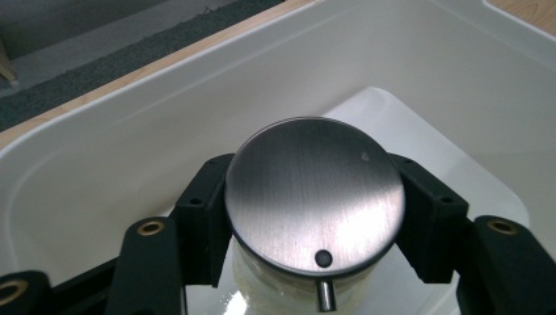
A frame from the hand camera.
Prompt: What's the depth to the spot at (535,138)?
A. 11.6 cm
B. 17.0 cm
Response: B

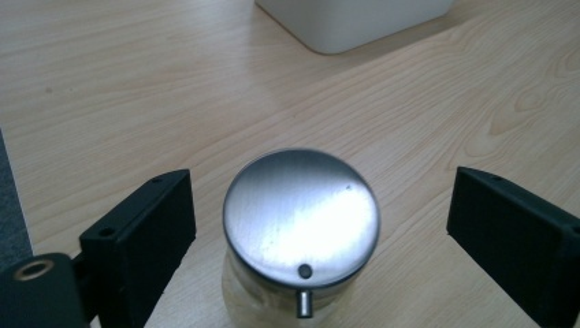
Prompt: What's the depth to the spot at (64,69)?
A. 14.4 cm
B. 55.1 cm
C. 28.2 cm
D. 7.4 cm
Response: C

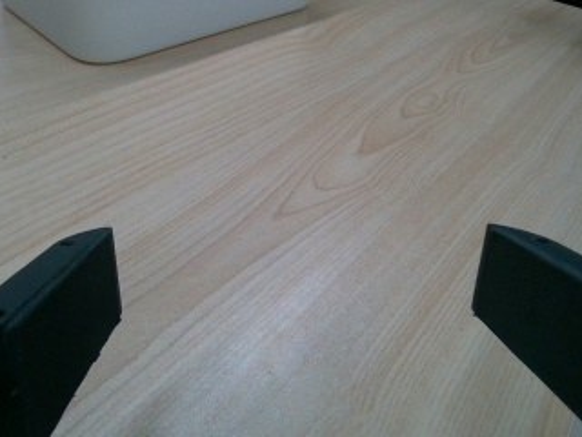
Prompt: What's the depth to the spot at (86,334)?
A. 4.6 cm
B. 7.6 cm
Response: B

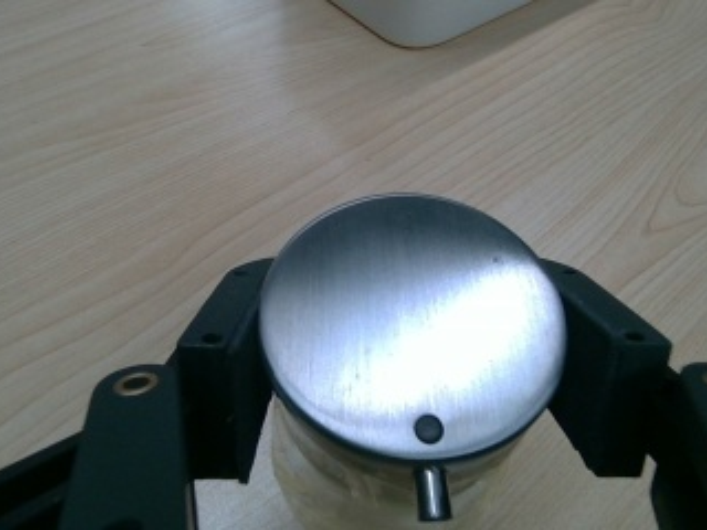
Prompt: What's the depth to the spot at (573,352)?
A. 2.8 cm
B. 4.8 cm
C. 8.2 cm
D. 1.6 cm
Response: C

